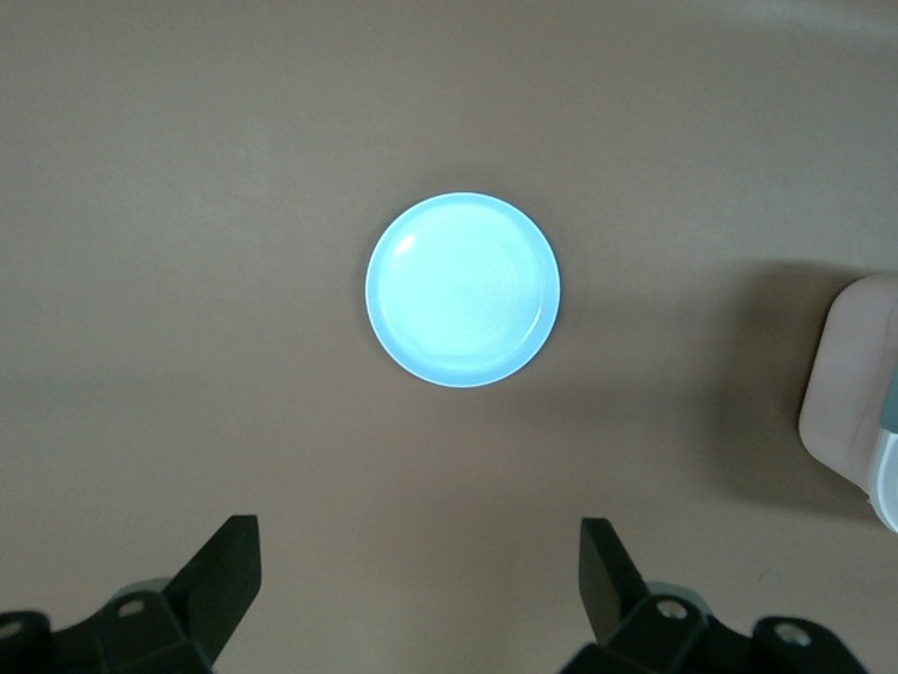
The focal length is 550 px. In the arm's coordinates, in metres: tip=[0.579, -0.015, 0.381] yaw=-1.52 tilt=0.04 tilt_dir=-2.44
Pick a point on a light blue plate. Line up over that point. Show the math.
Light blue plate: pixel (463, 287)
Going straight down, the gripper lands at: (435, 361)
Error right in the picture ≈ 0.029 m
Error up in the picture ≈ 0.074 m
Picture right, in the arm's axes = (cos(yaw), sin(yaw)) = (cos(-1.52), sin(-1.52)) = (0.051, -0.999)
Picture up, in the arm's axes = (-sin(yaw), cos(yaw)) = (0.999, 0.051)
Move = error right * picture right + error up * picture up = 0.029 * (0.051, -0.999) + 0.074 * (0.999, 0.051) = (0.075, -0.025) m
Target = tip + move = (0.579, -0.015) + (0.075, -0.025) = (0.654, -0.040) m
Length of the move = sqrt(0.075^2 + (-0.025)^2) = 0.079 m
Lined up before moving (within 0.02 m)? 0.079 >= 0.02, so no
